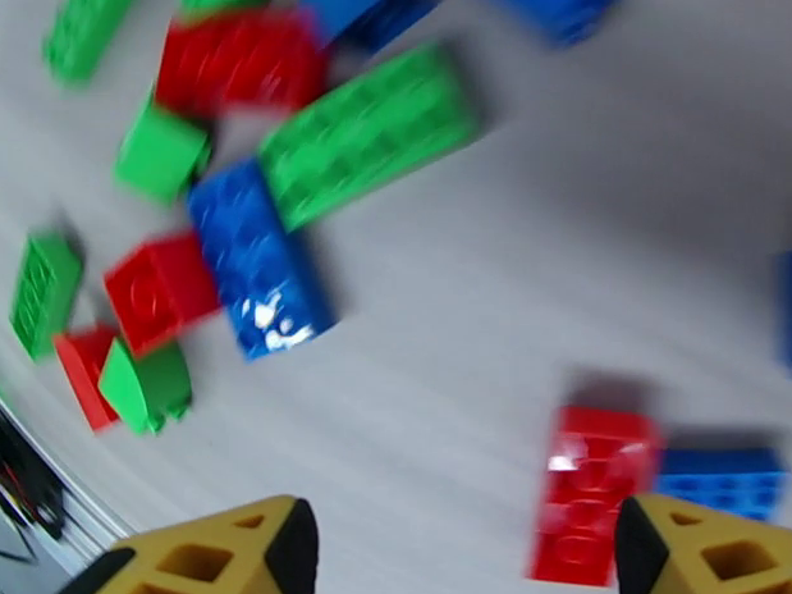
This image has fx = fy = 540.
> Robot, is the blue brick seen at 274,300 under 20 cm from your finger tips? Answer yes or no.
yes
